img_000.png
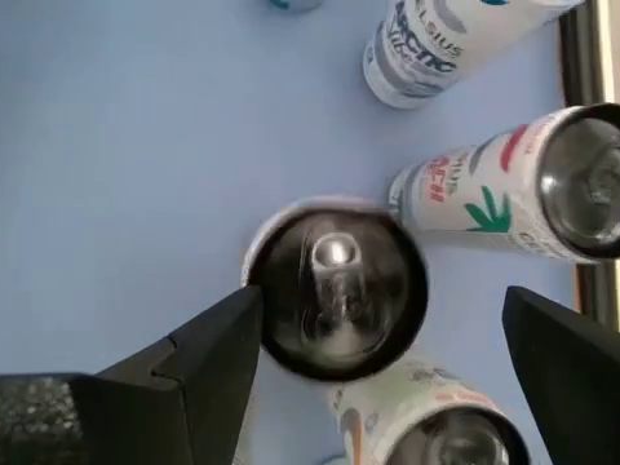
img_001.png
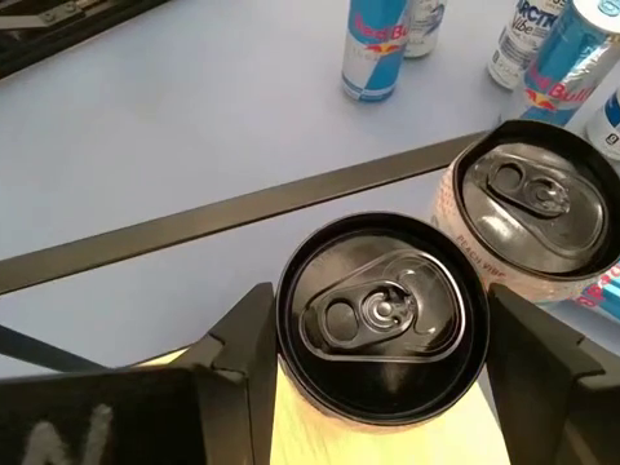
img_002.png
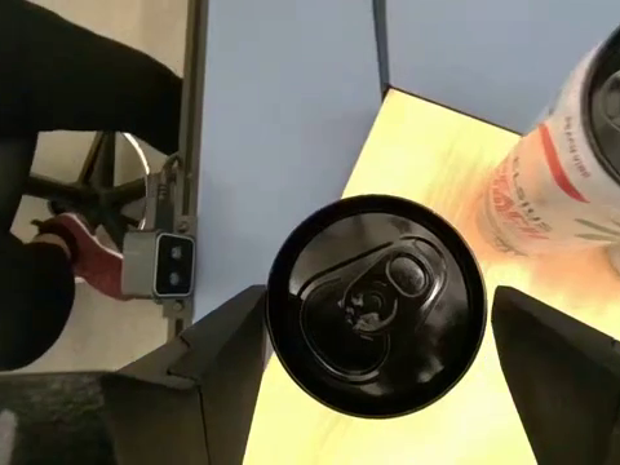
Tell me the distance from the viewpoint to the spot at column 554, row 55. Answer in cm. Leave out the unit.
30.9
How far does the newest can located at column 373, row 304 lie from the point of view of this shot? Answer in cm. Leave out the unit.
10.8
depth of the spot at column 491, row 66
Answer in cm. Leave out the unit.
31.9
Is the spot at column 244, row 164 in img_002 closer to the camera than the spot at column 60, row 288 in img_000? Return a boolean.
False
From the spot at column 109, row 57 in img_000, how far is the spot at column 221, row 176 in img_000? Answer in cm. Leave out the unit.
9.9
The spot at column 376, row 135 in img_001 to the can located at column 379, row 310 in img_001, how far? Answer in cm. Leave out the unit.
28.2
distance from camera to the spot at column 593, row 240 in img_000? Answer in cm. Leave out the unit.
13.6
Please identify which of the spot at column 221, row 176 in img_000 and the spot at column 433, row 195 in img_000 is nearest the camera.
spot at column 433, row 195 in img_000
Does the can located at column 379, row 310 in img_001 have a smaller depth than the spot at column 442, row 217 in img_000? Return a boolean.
True
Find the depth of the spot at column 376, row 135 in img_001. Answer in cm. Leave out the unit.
37.4
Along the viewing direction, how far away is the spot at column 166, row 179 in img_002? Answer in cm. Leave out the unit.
31.7
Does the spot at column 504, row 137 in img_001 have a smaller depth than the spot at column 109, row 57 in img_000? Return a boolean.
True
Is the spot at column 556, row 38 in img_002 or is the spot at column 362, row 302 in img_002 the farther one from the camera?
spot at column 556, row 38 in img_002
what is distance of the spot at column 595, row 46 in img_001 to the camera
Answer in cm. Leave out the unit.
26.8
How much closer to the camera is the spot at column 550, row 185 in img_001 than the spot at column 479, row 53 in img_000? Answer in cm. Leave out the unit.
4.8
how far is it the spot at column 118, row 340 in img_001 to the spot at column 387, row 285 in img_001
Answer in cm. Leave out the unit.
25.3
